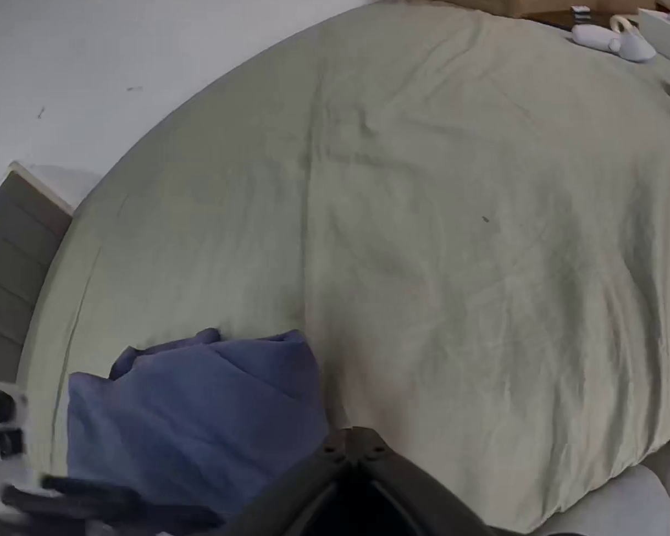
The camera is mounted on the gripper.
| the spot at pixel (302, 329) depth | 213 millimeters. |
| the spot at pixel (354, 330) z distance from camera | 196 millimeters. |
| point-to-point distance the spot at pixel (577, 355)–the spot at pixel (354, 330) | 136 millimeters. |
| depth difference (the spot at pixel (564, 332) farther than the spot at pixel (335, 488)) | 72 millimeters. |
| the spot at pixel (577, 355) z distance from camera | 130 millimeters. |
| front-most of the spot at pixel (570, 349), the spot at pixel (542, 211) | The spot at pixel (570, 349). |
| distance between the spot at pixel (570, 349) and the spot at pixel (335, 488) | 145 millimeters. |
